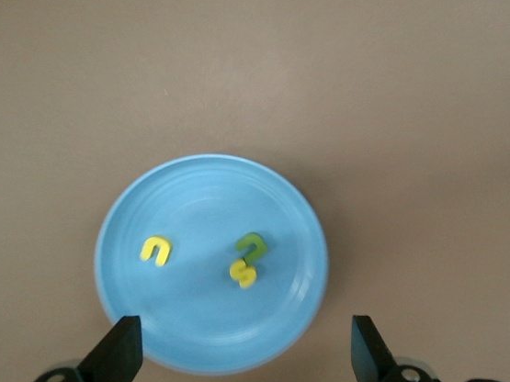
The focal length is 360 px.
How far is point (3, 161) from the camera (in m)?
0.306
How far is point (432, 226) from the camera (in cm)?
34.3
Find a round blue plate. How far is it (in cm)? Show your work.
Pixel: (286, 203)
Edges: (131, 185), (293, 342)
Size in pixels = sqrt((293 - 131)^2 + (342 - 185)^2) = 226 px
Real size: about 19.9 cm
Distance = focal length * real size / size in pixels = 360 * 19.9 / 226 = 31.7 cm
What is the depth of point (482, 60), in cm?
32.6
